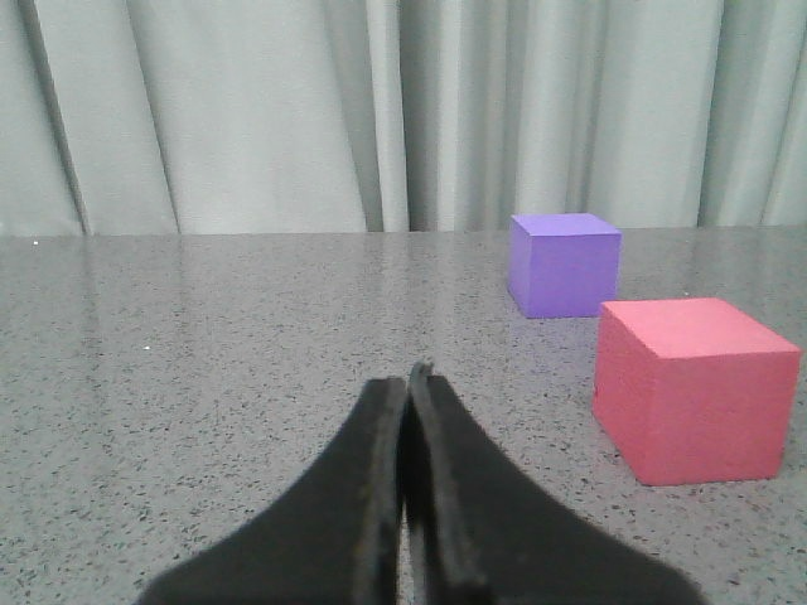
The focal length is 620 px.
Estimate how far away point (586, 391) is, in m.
0.33
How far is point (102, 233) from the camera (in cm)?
64.5
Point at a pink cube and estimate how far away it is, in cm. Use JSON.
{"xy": [692, 390], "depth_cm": 24.2}
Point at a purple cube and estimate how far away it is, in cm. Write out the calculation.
Location: (564, 261)
Opposite edges: (508, 265), (618, 265)
Size in the image = 618 − 508 = 110 px
True size ≈ 8.0 cm
Distance from the camera = focal length × true size ÷ size in the image = 620 × 8.0 ÷ 110 = 45.1 cm
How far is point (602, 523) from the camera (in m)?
0.24
